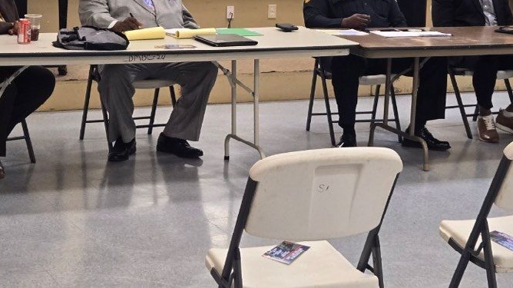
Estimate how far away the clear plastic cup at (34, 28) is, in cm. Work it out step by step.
Edge pixels: (33, 13), (32, 41)
Real size ~ 12.3 cm
Size in pixels = sqrt((33 - 32)**2 + (41 - 13)**2) = 28 px
Focal length ~ 910 px
Distance = focal length * real size / size in pixels = 910 * 12.3 / 28 = 399.8 cm
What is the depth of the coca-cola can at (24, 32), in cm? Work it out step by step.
Edge pixels: (24, 18), (23, 44)
Real size ~ 11.5 cm
Size in pixels = sqrt((24 - 23)**2 + (44 - 18)**2) = 26 px
Distance = focal length * real size / size in pixels = 910 * 11.5 / 26 = 402.5 cm
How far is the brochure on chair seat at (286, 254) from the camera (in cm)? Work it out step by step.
Edge pixels: (262, 255), (309, 247)
Real size ~ 12.9 cm
Size in pixels = sqrt((309 - 262)**2 + (255 - 247)**2) = 48 px
Distance = focal length * real size / size in pixels = 910 * 12.9 / 48 = 244.6 cm
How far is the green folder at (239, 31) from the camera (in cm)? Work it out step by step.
Edge pixels: (216, 30), (261, 34)
Real size ~ 23.3 cm
Size in pixels = sqrt((261 - 216)**2 + (34 - 30)**2) = 45 px
Distance = focal length * real size / size in pixels = 910 * 23.3 / 45 = 471.2 cm
